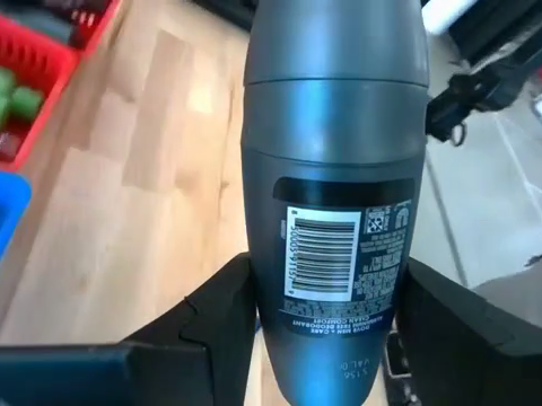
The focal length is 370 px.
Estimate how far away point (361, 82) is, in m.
0.069
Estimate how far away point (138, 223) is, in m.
0.294
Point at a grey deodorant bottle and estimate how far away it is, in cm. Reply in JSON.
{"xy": [334, 169], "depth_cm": 7.3}
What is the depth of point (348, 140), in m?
0.071
